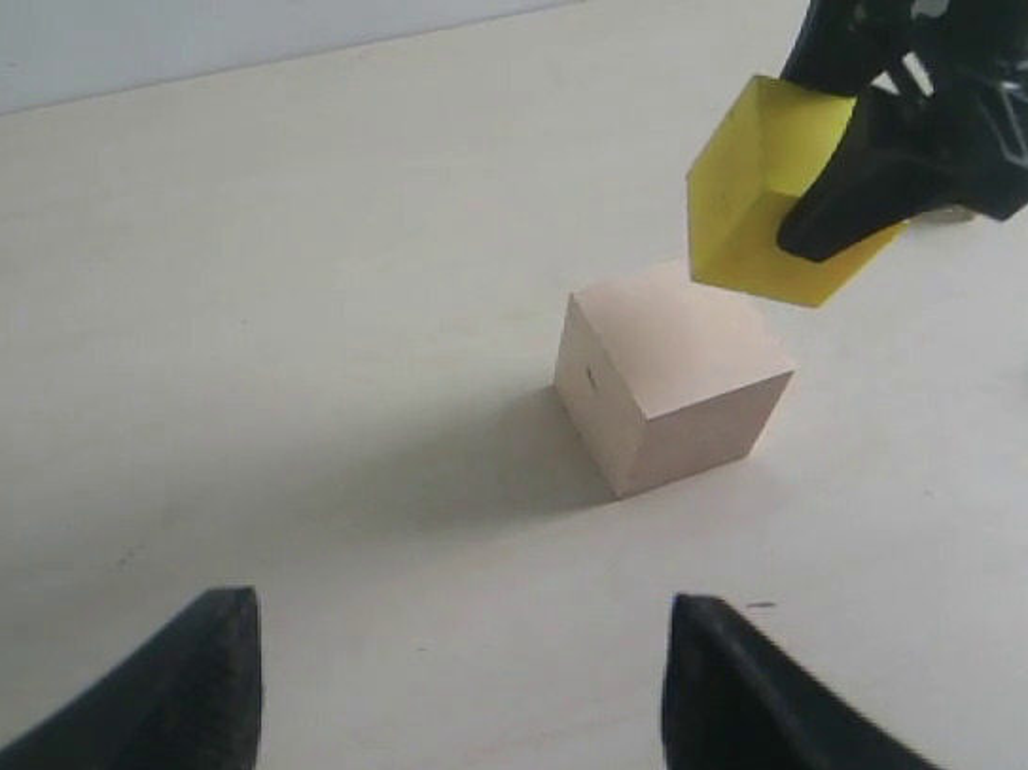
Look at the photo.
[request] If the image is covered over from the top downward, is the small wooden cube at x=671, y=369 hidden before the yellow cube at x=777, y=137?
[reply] no
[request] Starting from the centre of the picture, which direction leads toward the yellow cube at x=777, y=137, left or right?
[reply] right
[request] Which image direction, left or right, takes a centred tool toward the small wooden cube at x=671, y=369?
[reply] right
